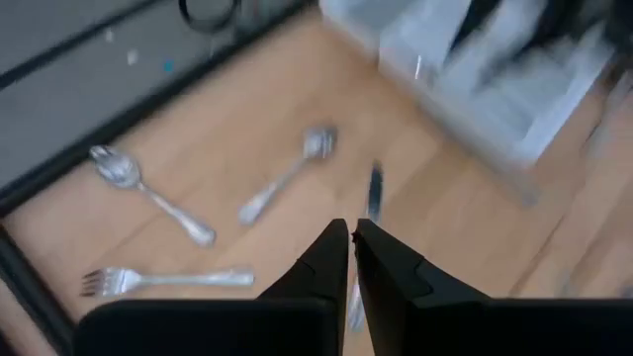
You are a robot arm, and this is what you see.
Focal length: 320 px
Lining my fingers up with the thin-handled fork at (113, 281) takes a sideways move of 23.6 cm left.
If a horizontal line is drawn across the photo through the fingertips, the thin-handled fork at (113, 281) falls below it.
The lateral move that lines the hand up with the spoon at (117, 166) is 25.7 cm left.
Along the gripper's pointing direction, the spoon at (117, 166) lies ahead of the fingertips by 27.3 cm.
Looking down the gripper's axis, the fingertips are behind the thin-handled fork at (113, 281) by 19.2 cm.
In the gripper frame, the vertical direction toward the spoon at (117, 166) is down.
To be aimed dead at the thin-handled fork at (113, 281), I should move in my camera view down.
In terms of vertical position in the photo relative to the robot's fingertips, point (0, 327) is further down.
